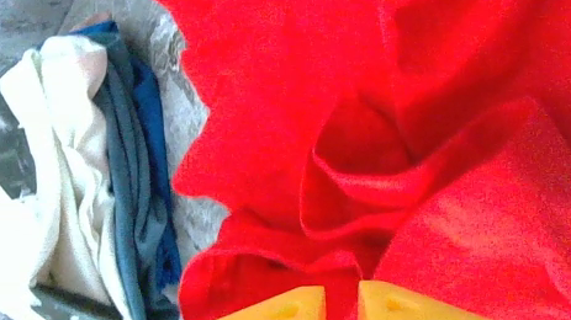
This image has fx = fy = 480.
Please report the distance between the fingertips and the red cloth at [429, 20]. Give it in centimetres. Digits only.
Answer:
8
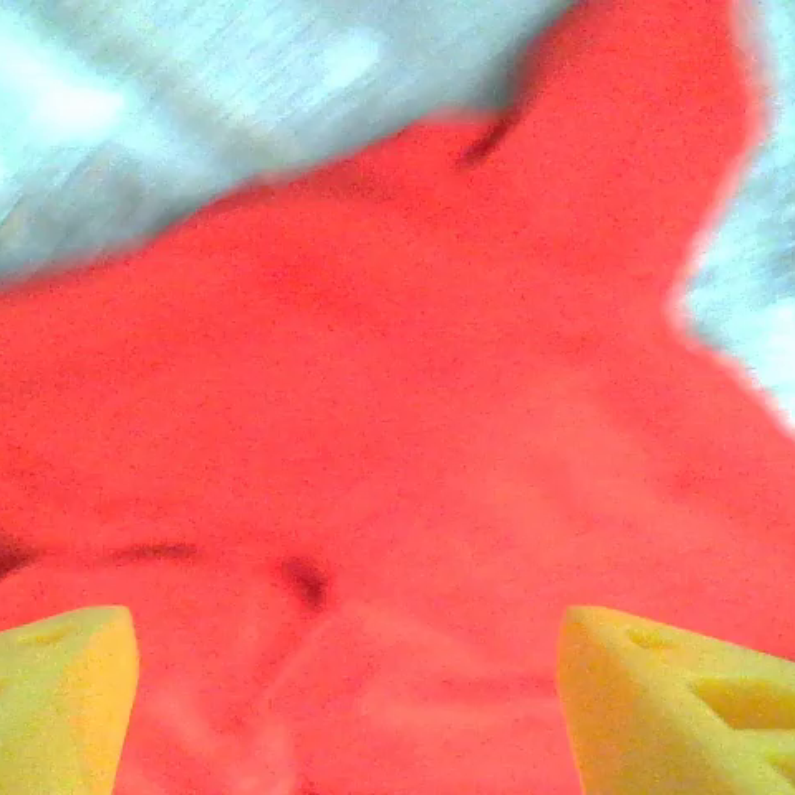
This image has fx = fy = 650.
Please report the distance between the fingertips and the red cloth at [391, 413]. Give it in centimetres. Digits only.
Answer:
13
